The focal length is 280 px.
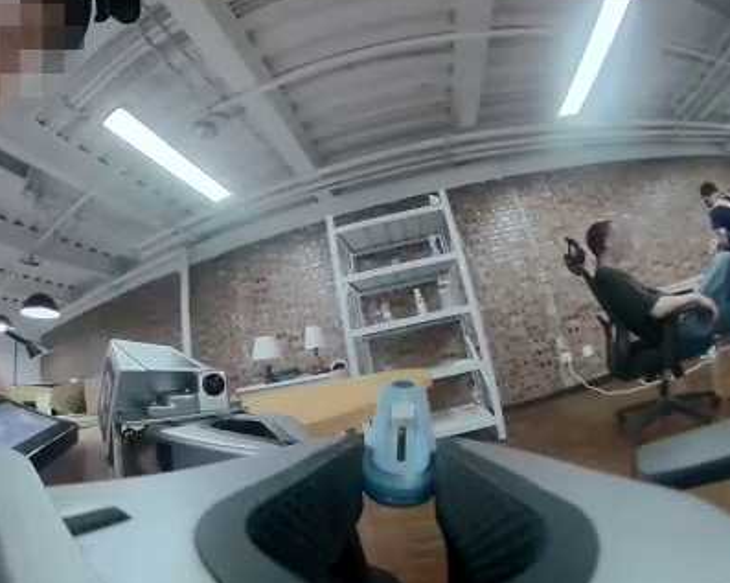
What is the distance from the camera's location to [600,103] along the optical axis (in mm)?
1967

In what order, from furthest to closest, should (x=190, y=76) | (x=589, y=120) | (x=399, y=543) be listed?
(x=589, y=120) > (x=190, y=76) > (x=399, y=543)

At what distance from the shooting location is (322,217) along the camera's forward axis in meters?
2.938

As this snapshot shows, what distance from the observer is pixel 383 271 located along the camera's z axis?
205.1 centimetres

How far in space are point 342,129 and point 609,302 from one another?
2.589 m

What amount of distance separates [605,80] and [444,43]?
1704 mm

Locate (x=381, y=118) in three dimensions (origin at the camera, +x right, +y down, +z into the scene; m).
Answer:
(0.125, -1.655, 2.409)

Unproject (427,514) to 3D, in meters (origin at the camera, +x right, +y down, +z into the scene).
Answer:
(0.259, 1.022, 1.040)

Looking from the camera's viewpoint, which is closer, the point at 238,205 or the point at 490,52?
the point at 490,52

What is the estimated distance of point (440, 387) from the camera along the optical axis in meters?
2.314

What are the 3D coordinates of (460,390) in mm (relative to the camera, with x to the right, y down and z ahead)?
(829, 882, 2262)

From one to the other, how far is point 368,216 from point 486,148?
4.559 ft

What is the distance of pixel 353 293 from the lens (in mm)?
2502

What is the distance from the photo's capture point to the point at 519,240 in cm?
243.2

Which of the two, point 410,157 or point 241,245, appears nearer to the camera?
point 410,157

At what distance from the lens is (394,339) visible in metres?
2.537

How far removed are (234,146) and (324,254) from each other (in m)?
1.375

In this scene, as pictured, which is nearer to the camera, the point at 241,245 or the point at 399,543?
the point at 399,543

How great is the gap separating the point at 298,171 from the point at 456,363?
2.168 meters

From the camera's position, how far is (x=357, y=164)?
8.001 feet

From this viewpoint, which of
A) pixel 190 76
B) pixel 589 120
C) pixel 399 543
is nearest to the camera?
pixel 399 543

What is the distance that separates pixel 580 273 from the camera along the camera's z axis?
4.274 ft

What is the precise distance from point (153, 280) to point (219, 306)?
1314mm
